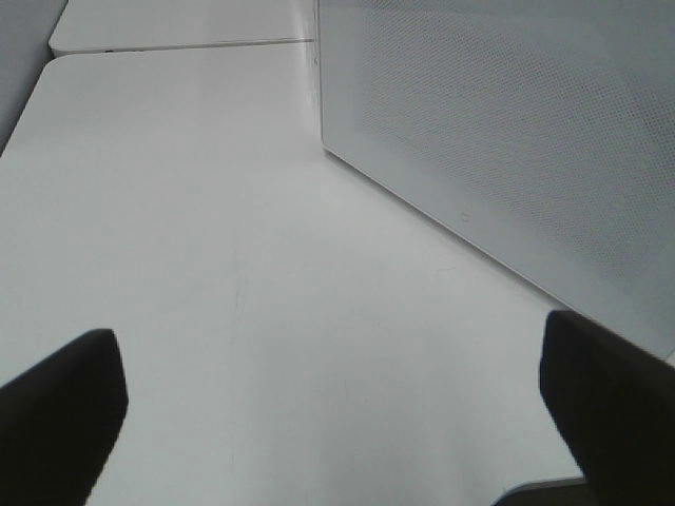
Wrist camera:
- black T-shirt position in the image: No black T-shirt in view
- sensor-to-spot at (x=69, y=189) distance: 52 cm
- closer to camera (the spot at (x=637, y=89) vs the table at (x=211, y=211)): The spot at (x=637, y=89)
- the spot at (x=434, y=334) distance from the spot at (x=338, y=260): 10 cm
